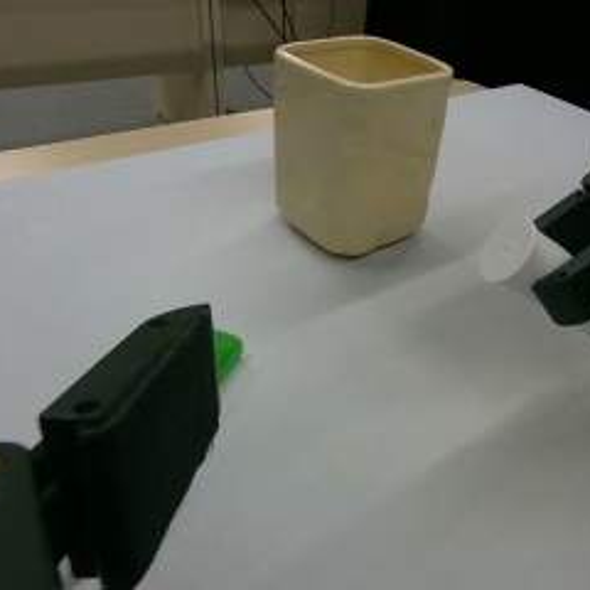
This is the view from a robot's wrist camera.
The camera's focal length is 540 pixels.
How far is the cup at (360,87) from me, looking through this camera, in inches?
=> The cup at (360,87) appears at a camera distance of 11 inches.
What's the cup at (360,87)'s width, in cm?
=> Edge to edge, the cup at (360,87) spans 10 centimetres.
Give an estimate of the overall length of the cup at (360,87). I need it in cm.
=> End to end, the cup at (360,87) spans about 14 centimetres.
